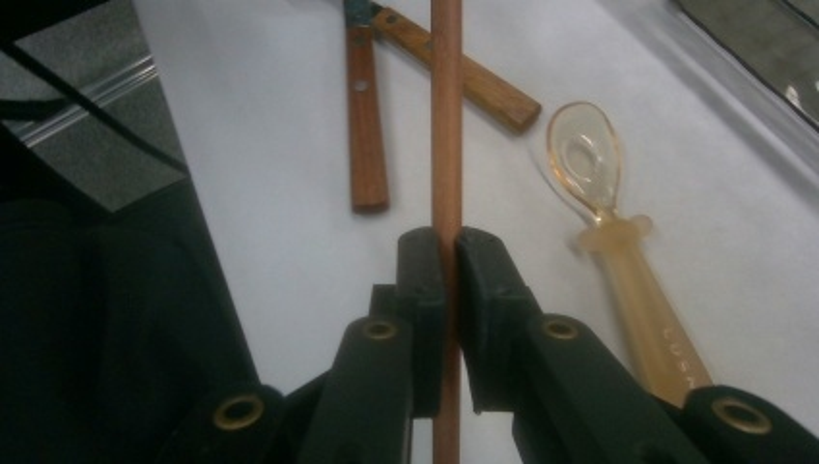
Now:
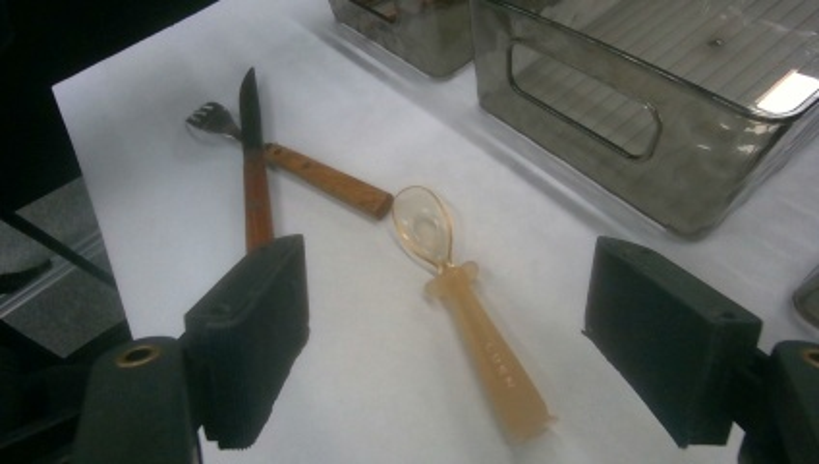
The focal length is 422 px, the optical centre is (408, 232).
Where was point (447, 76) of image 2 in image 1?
out of view
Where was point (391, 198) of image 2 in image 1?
[540, 110]
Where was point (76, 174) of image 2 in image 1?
[103, 1]
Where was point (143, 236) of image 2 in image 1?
[215, 102]
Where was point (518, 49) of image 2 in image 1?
out of view
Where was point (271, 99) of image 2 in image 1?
out of view
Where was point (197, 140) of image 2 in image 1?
out of view
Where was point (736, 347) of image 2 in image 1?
on the gripper
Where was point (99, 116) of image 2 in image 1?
out of view
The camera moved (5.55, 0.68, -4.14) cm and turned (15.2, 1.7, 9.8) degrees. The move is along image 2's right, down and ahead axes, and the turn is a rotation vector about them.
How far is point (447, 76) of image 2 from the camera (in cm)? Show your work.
In image 1: out of view, so can't triangulate
Depth by eye ~ 29.1 cm
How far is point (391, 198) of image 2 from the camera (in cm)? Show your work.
In image 1: (540, 110)
Lens distortion: small
Corrected for the turn = (540, 110) rotated by (-15.2, -1.7, -9.8) degrees = (509, 207)
Disparity in x = 509 - 391 = 118 px
Pixels from centre = 509 - 408 = 101 px
Depth = (focal length * move right - pixels from centre * move ahead) / disparity = (422 * 5.55 - 101 * (-4.14)) / 118 = (2342.1 - (-418.14)) / 118 = 2760.24 / 118 = 23.4 cm
